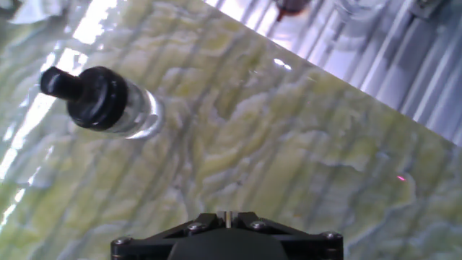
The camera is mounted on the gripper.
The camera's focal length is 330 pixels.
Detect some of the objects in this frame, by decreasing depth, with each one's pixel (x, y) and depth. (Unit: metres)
metal drying rack: [407, 60], 0.446 m
clear glass: [142, 117], 0.359 m
clear bottle with black cap: [99, 99], 0.309 m

